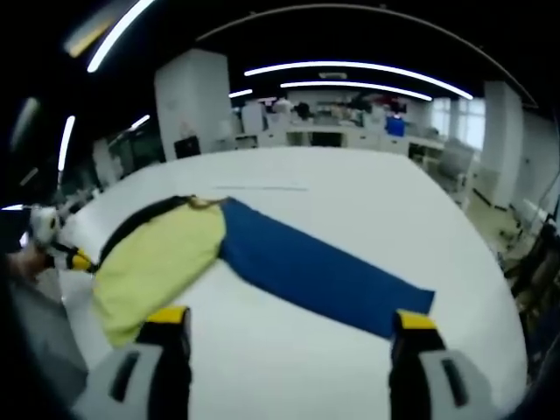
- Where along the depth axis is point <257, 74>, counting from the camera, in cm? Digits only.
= 403.3
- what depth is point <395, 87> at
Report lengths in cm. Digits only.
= 389.4
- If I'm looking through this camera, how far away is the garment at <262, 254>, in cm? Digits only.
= 26.9
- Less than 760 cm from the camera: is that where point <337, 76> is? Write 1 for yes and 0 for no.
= 1
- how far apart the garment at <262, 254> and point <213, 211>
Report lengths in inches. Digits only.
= 7.8
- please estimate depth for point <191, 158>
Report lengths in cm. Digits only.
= 115.8
